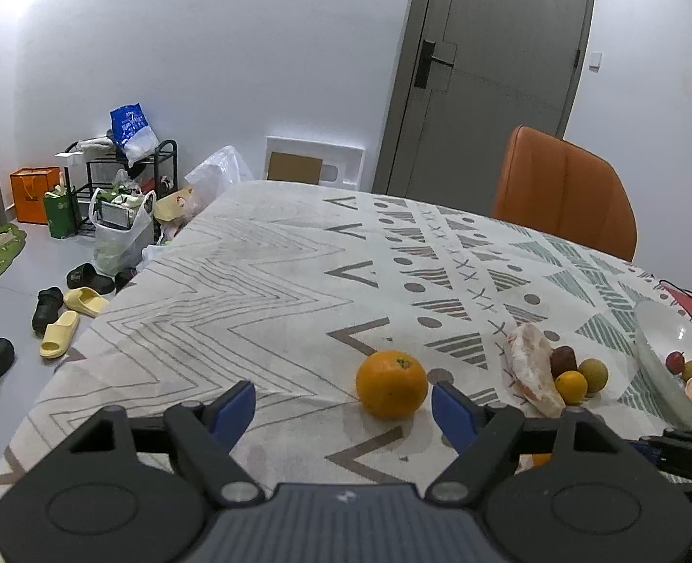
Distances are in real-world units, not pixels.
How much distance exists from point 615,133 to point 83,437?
172.1 centimetres

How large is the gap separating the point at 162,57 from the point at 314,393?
6.053 ft

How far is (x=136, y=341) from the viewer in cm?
19.8

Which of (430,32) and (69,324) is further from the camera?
(430,32)

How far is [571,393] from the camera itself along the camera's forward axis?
209 mm

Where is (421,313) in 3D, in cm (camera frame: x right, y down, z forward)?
(5.7, 2.4, 26.8)

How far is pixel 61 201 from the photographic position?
148.0 centimetres

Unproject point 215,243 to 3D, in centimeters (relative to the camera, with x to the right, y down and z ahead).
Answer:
(-12.0, -3.6, 31.6)

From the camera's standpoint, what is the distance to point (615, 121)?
3.565 ft

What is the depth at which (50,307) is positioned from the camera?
107.2 cm

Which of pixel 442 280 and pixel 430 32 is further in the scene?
pixel 430 32

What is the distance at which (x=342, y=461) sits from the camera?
0.16m

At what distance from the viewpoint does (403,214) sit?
44.8 cm

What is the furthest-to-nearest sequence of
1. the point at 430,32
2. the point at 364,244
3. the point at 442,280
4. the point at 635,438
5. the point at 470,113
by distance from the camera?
the point at 470,113 > the point at 430,32 > the point at 364,244 > the point at 442,280 > the point at 635,438

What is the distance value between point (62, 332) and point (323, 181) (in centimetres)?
131.7

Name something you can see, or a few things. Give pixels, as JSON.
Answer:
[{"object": "small red fruit", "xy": [674, 361]}]

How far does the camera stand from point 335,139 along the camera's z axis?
1594 mm

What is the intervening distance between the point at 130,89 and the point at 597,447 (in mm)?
2053
